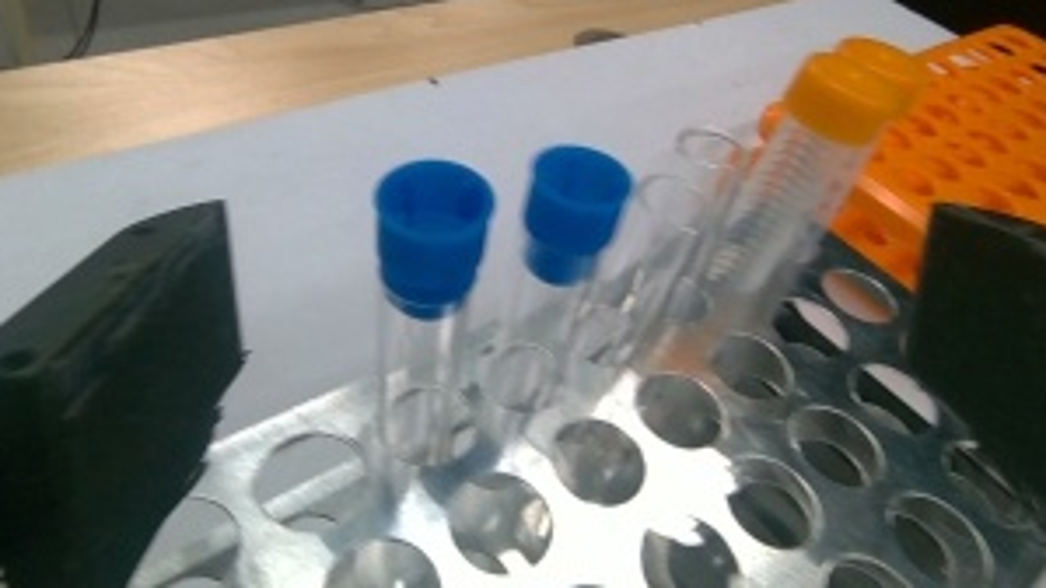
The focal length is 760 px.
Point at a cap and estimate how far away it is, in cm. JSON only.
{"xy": [435, 197], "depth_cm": 10.5}
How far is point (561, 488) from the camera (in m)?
0.137
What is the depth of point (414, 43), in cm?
43.6
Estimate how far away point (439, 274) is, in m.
0.100
